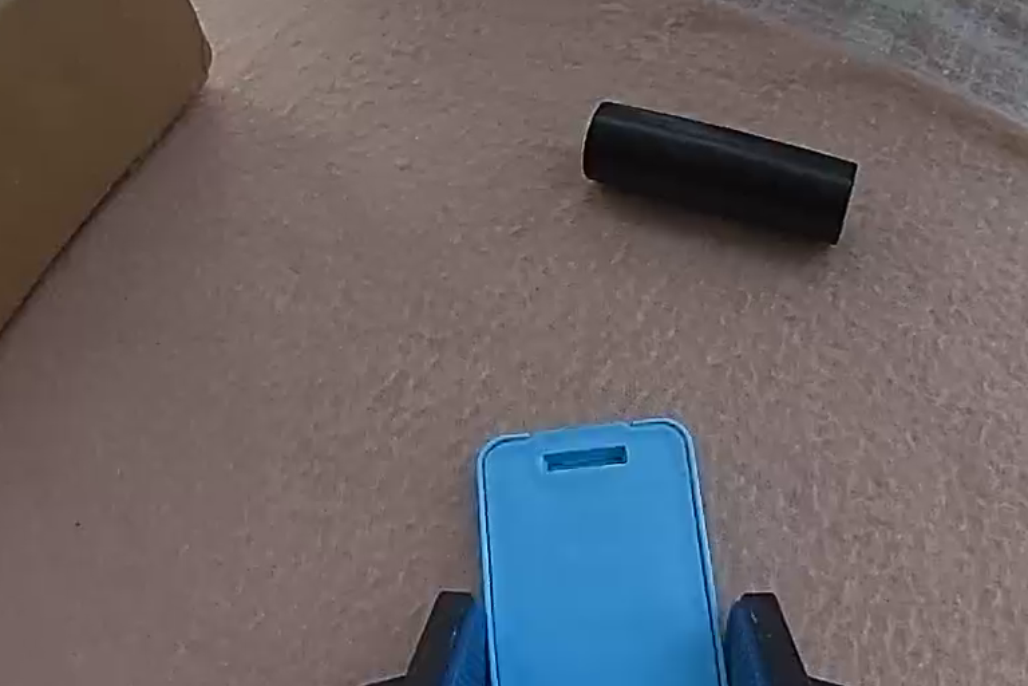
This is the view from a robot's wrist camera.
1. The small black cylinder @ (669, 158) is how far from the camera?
The small black cylinder @ (669, 158) sits about 0.151 m away.
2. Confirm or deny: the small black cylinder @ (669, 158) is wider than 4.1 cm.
No.
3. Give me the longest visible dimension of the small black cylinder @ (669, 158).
Around 0.051 m long.
